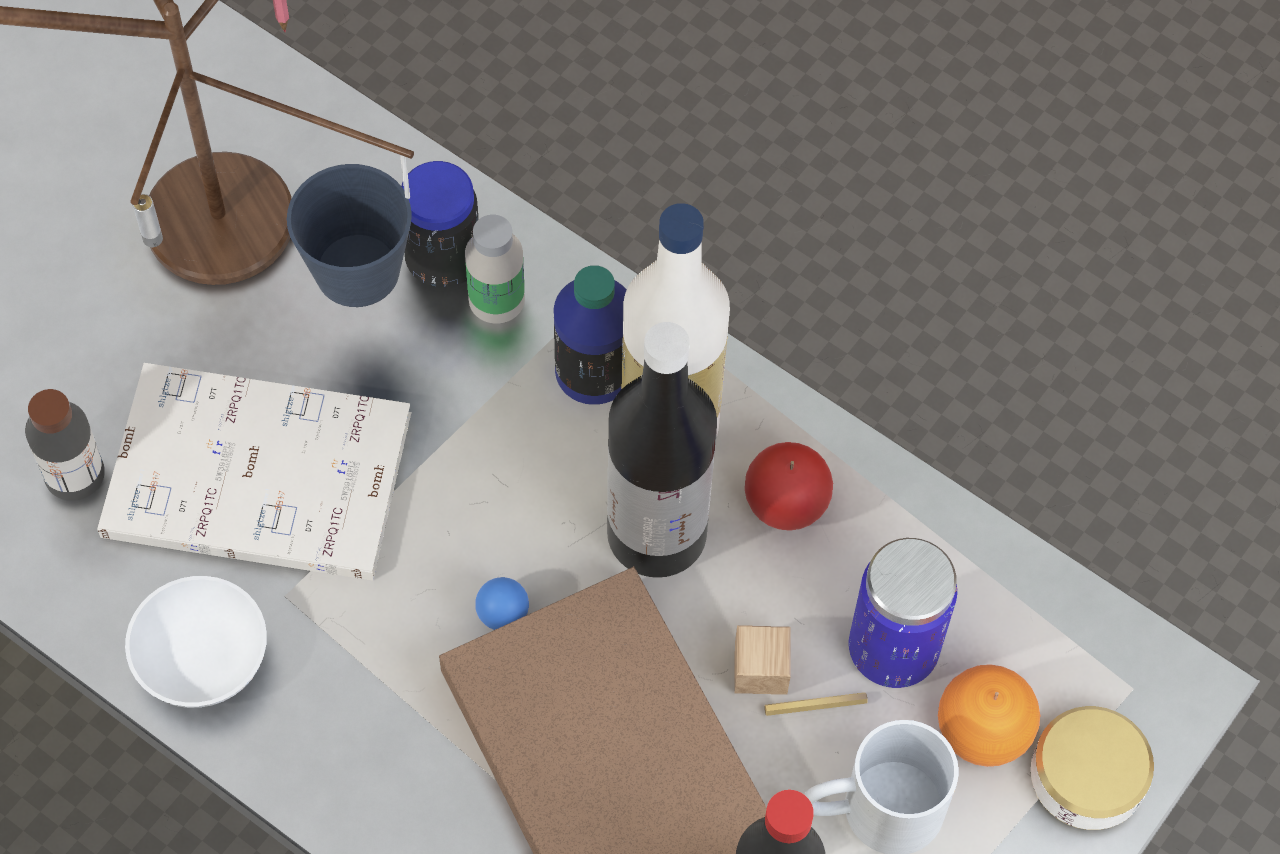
### How far back from the lens is the can @ (1092, 768) (meters)?
Its depth is about 1.94m.

### camera to the cup @ (351, 232) distance pls
(in meters)
2.06m.

### From the camera's point of view, which is nearer: the spot at pixel (1145, 375) or the bottle @ (660, 461)?
That would be the bottle @ (660, 461).

